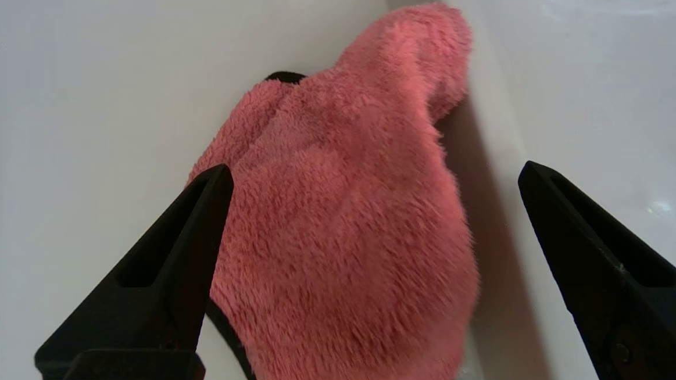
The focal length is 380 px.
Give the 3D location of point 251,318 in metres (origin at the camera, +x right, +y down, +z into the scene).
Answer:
(-0.035, 0.053, 0.154)

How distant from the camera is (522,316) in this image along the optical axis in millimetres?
136

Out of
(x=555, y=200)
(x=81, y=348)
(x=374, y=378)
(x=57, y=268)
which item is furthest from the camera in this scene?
(x=57, y=268)

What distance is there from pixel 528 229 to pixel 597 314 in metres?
0.056

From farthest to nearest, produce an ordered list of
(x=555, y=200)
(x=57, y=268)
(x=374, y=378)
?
(x=57, y=268), (x=374, y=378), (x=555, y=200)

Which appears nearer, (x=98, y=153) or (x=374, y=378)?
(x=374, y=378)

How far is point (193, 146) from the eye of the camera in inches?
7.95

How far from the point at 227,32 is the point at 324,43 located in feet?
0.185

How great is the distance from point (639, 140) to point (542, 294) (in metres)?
0.137

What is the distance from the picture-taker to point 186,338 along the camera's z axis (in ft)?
0.269

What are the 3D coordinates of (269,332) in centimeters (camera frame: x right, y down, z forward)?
(-2.7, 5.7, 15.0)

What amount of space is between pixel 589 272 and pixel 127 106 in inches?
8.68

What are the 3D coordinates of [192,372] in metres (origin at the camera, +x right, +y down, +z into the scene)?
(-0.023, 0.028, 0.058)

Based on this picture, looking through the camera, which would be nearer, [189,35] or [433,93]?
[433,93]

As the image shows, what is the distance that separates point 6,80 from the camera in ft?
0.673

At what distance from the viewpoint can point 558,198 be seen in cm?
9.7

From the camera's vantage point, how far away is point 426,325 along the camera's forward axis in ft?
0.382

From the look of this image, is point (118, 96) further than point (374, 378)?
Yes

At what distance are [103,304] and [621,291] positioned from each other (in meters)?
0.101

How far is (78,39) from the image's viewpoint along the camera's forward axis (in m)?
0.214

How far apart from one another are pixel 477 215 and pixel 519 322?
4.2 centimetres

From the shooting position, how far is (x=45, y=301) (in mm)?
180

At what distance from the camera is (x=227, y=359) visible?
178 mm
